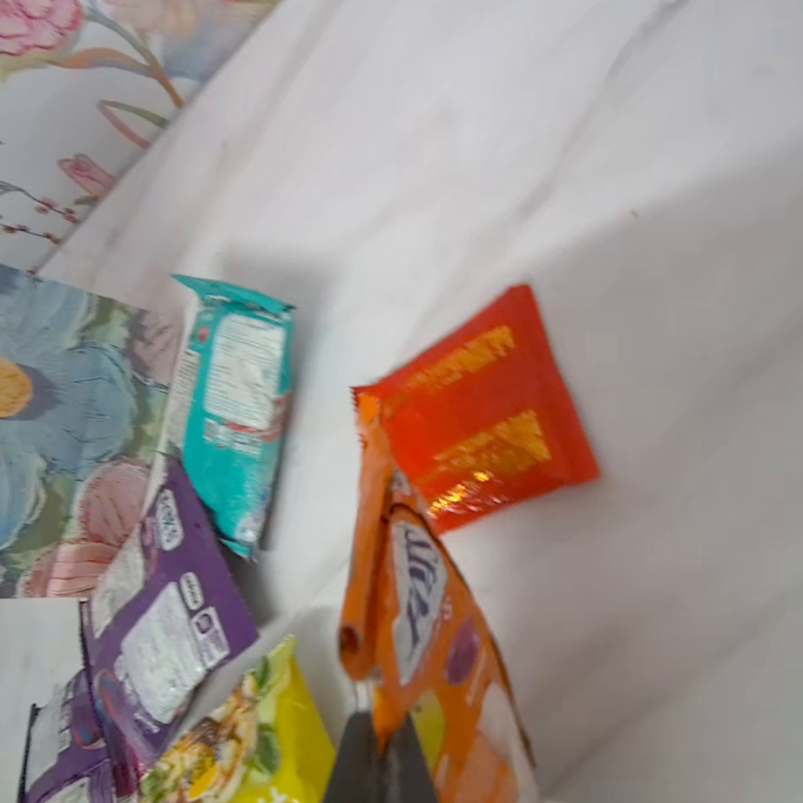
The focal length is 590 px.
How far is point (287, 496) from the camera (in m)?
0.343
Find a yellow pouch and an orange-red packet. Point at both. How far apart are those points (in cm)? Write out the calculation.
Yellow pouch: pixel (249, 784), depth ~ 26.1 cm
Orange-red packet: pixel (484, 422), depth ~ 24.3 cm
Offset across the image ~ 18.3 cm
Depth offset = 26.1 - 24.3 = 1.8 cm
Total distance = sqrt(offset across the image**2 + depth offset**2) = sqrt(18.3**2 + 1.8**2) = 18.4 cm
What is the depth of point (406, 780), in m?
0.076
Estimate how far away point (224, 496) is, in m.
0.341
